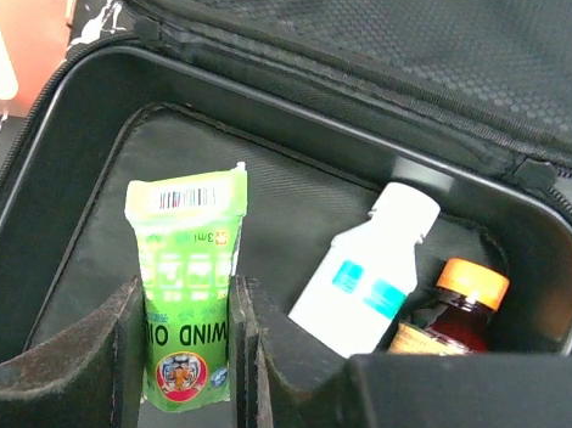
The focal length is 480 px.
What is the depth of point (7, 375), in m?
0.071
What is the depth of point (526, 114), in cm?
17.4
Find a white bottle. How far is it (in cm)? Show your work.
Location: (363, 281)
Edges: (333, 242), (410, 292)
Apparent size = sqrt((410 - 333)**2 + (292 - 242)**2) = 92 px
True size ~ 4.4 cm
Depth = focal length * true size / apparent size = 480 * 4.4 / 92 = 23.0 cm
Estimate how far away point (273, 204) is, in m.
0.280
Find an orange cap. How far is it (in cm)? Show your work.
Location: (465, 277)
Edges: (467, 297), (481, 265)
Apparent size = sqrt((481 - 467)**2 + (297 - 265)**2) = 35 px
True size ~ 1.7 cm
Depth = focal length * true size / apparent size = 480 * 1.7 / 35 = 23.3 cm
